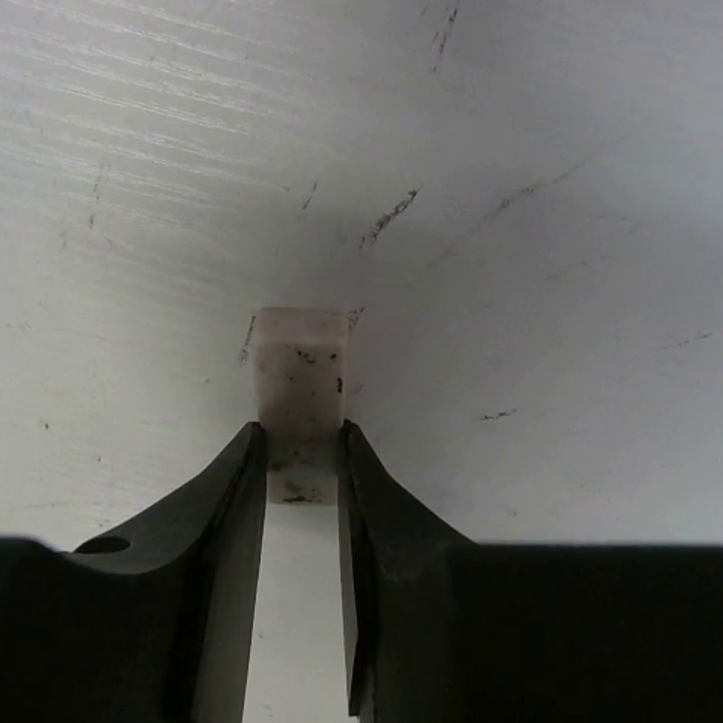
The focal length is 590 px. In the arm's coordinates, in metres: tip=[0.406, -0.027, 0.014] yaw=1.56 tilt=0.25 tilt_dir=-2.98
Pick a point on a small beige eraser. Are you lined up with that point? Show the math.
Small beige eraser: pixel (300, 345)
Spot straight below the gripper: (303, 436)
Error right in the image ≈ 0.000 m
Error up in the image ≈ 0.029 m
Image right, in the arm's axes = (cos(yaw), sin(yaw)) = (cos(1.56), sin(1.56)) = (0.011, 1.000)
Image up, in the arm's axes = (-sin(yaw), cos(yaw)) = (-1.000, 0.011)
Move = error right · image right + error up · image up = 0.000 · (0.011, 1.000) + 0.029 · (-1.000, 0.011) = (-0.029, 0.000) m
Goal = tip + move = (0.406, -0.027) + (-0.029, 0.000) = (0.377, -0.027) m
Length of the move = √((-0.029)² + 0.000²) = 0.029 m
Lined up (within 0.02 m)? 0.029 ≥ 0.02, so no
